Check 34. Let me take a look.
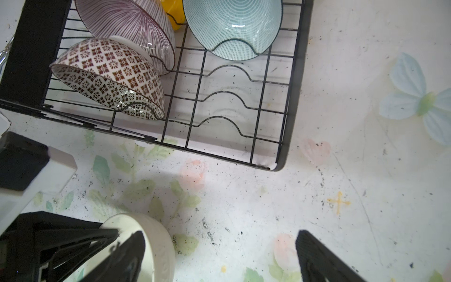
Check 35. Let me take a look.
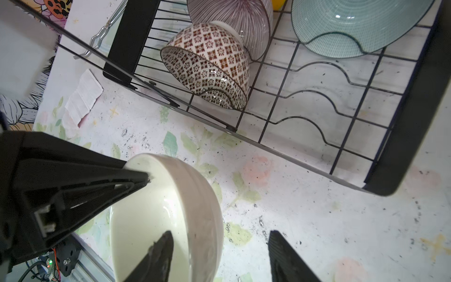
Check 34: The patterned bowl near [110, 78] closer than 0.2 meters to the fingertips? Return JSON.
{"answer": true}

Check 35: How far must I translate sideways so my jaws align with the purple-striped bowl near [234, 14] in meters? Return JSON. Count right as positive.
{"right_m": 0.02}

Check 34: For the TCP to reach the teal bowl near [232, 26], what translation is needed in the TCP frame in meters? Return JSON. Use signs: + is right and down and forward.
{"right_m": 0.02, "down_m": -0.13, "forward_m": 0.21}

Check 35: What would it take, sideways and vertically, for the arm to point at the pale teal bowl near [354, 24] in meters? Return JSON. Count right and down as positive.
{"right_m": 0.16, "down_m": -0.13}

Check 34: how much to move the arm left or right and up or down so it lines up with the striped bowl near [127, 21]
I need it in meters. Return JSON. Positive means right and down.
{"right_m": -0.13, "down_m": -0.14}

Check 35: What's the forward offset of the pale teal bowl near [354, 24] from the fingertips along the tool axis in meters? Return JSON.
{"answer_m": 0.17}

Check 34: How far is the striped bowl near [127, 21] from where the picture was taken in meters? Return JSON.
{"answer_m": 0.22}

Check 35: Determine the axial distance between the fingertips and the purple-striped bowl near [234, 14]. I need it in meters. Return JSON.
{"answer_m": 0.23}

